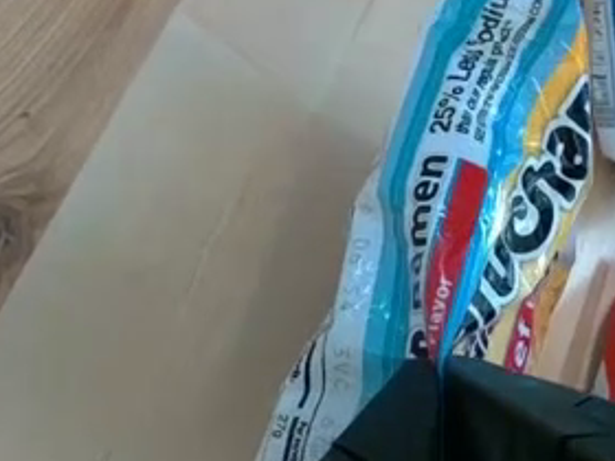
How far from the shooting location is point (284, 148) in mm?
183

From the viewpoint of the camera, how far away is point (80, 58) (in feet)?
0.499

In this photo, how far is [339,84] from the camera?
194 millimetres

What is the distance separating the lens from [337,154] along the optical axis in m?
0.192

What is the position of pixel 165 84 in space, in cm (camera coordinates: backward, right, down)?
(-16.4, -3.1, -3.2)

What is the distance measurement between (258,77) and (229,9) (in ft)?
0.055

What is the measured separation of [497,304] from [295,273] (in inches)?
2.73

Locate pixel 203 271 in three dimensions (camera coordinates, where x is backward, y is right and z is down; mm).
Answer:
(-167, -24, 10)

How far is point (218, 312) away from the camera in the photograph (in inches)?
6.66

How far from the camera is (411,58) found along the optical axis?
0.691ft

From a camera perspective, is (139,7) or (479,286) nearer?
(479,286)

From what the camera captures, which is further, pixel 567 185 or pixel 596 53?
pixel 596 53

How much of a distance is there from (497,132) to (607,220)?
0.167m

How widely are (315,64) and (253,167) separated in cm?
3.4

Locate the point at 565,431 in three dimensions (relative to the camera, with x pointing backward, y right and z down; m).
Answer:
(-0.065, 0.025, 0.019)

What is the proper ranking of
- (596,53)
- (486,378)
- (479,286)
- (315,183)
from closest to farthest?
(486,378) < (479,286) < (315,183) < (596,53)

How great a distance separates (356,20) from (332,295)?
7.6 centimetres

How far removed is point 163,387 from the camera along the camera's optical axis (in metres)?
0.160

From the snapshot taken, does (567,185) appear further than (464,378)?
Yes

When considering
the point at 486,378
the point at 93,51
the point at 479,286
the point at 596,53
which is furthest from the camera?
the point at 596,53

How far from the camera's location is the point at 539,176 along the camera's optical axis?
0.134 meters

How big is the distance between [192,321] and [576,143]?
9.3 centimetres

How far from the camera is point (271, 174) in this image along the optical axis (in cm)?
17.9
